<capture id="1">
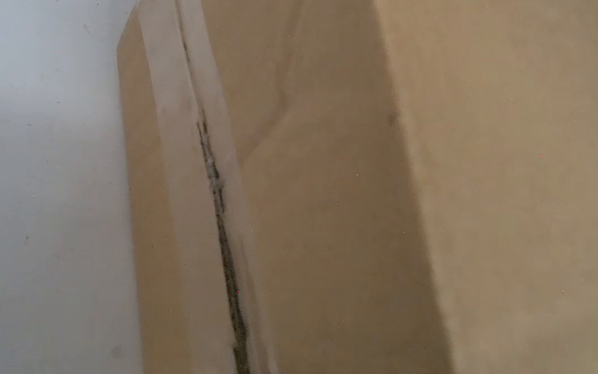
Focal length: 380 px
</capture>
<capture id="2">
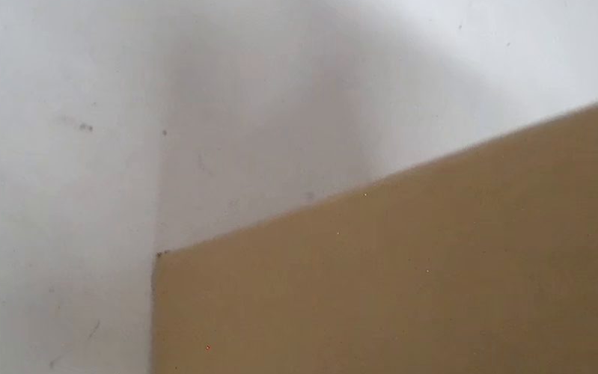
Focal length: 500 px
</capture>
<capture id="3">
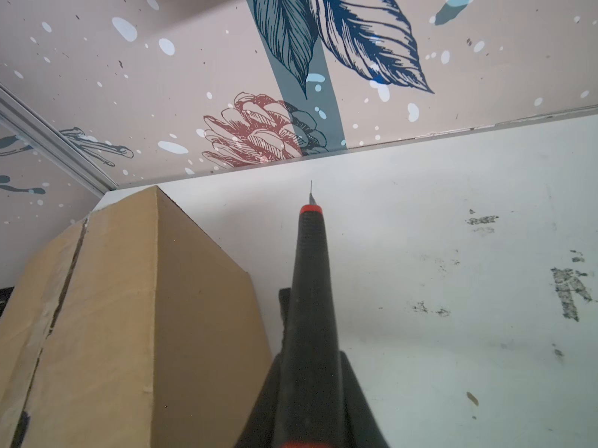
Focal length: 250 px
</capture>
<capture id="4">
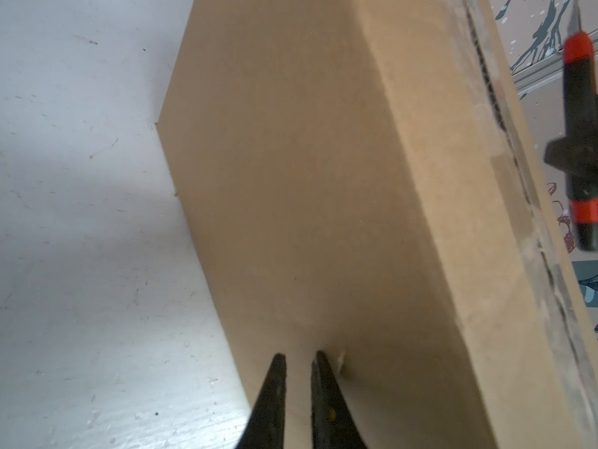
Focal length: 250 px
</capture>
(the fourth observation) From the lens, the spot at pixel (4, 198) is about 5.1 inches away.
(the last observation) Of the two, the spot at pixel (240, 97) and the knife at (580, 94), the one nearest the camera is the spot at pixel (240, 97).
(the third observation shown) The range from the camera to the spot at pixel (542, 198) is 10.3 inches.
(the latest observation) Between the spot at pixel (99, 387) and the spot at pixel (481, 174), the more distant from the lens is the spot at pixel (99, 387).
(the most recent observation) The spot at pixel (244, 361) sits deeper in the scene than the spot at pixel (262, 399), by 3.9 inches.
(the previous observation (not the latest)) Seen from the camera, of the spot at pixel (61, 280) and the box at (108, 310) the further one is the spot at pixel (61, 280).
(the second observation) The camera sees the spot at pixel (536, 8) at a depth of 16.2 inches.
